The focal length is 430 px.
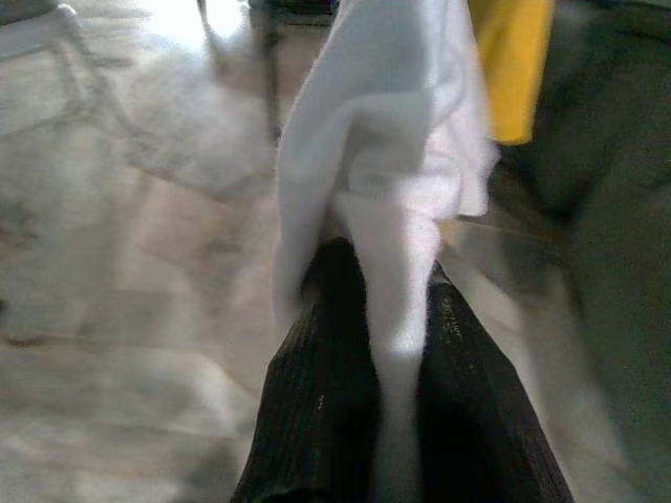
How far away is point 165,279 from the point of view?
91.7 centimetres

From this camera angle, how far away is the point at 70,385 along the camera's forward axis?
2.652 feet

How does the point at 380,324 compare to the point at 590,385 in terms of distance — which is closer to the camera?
the point at 380,324

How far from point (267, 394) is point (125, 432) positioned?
864 millimetres

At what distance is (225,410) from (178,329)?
0.19m

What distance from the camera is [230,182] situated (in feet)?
3.62

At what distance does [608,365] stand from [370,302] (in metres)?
0.94

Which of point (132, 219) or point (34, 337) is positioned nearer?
point (34, 337)

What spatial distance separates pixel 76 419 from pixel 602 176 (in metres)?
1.13

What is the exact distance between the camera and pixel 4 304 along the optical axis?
870 mm

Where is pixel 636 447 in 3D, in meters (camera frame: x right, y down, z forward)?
(0.552, 0.366, 0.767)

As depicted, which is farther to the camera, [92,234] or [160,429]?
[92,234]

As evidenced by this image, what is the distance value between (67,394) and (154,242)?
34.9 centimetres

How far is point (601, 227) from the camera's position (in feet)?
2.75

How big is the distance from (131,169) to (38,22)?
1.262 ft

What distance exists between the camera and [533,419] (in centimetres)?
5.6

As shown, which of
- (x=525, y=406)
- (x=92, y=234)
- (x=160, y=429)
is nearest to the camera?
(x=525, y=406)

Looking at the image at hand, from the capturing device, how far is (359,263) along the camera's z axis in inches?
2.72

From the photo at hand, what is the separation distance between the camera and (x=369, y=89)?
0.252 ft

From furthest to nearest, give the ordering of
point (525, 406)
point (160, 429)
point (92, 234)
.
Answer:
point (92, 234)
point (160, 429)
point (525, 406)

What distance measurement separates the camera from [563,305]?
3.063 feet

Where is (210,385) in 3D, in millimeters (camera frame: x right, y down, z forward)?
(-238, 264, 806)

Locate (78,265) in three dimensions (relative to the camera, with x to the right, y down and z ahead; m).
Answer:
(-0.563, 0.041, 0.923)
